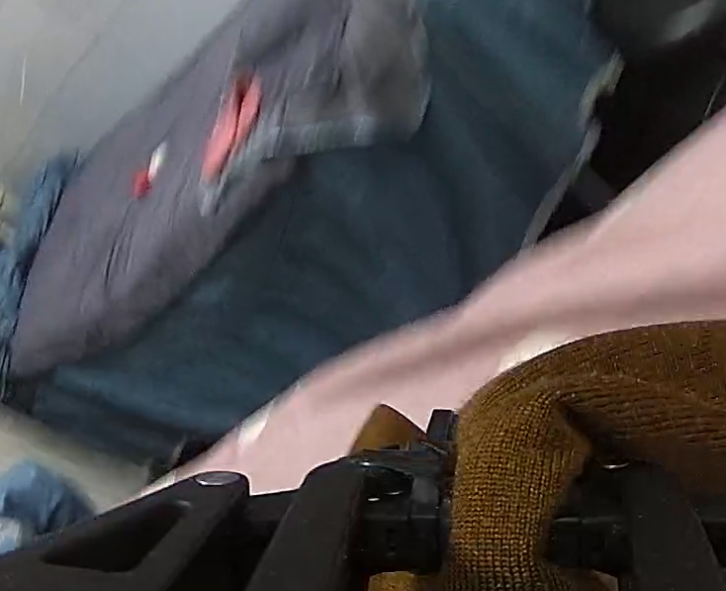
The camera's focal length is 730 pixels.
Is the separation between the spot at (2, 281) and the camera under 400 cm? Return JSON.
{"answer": true}

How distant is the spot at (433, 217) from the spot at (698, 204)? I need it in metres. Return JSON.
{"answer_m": 0.61}

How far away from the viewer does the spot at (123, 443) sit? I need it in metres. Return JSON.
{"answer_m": 1.65}

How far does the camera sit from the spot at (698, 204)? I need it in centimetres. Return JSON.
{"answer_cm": 32}

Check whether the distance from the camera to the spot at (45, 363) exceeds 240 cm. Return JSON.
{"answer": false}

